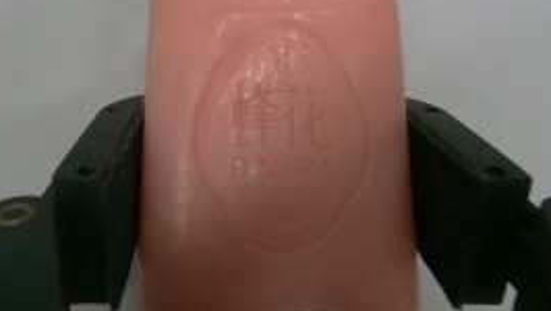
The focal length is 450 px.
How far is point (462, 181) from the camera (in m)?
0.07
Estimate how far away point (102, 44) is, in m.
0.12
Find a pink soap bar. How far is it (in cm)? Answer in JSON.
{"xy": [278, 233], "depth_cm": 7.9}
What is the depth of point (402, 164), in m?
0.08
